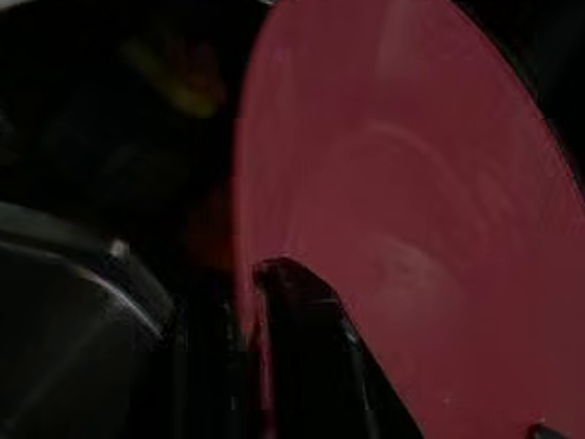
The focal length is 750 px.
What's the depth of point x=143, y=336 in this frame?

Somewhere near 21.8 inches.

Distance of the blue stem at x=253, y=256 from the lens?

There isn't a blue stem in this view.

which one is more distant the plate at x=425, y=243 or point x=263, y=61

The plate at x=425, y=243 is the more distant one.

